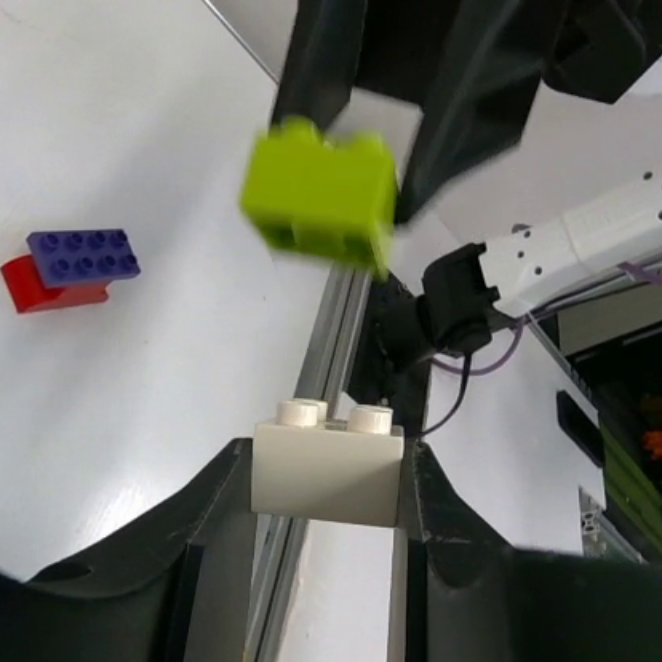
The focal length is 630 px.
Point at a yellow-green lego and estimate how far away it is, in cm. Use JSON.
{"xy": [320, 199], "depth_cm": 13.8}
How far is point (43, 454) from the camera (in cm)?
36.7
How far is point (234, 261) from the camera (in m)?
0.547
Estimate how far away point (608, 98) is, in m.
0.300
